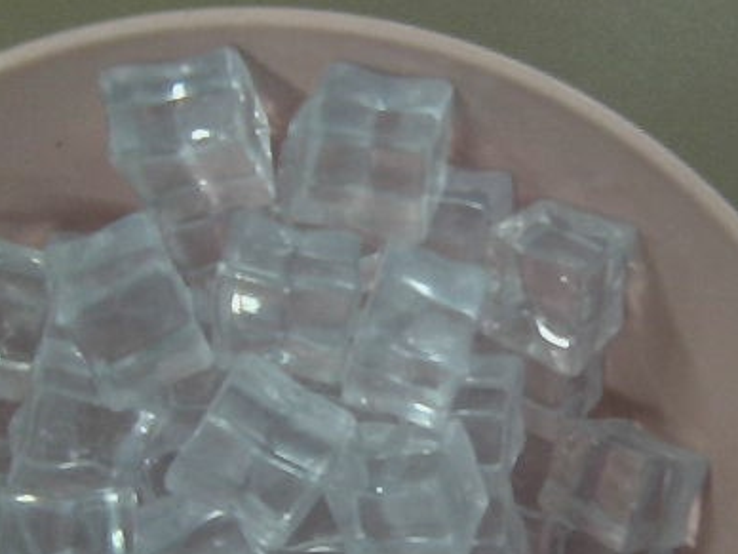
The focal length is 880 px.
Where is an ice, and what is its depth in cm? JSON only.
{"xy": [368, 141], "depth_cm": 15.6}
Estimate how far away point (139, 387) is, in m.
0.159
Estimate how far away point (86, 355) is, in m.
0.157
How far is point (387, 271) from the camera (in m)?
0.161
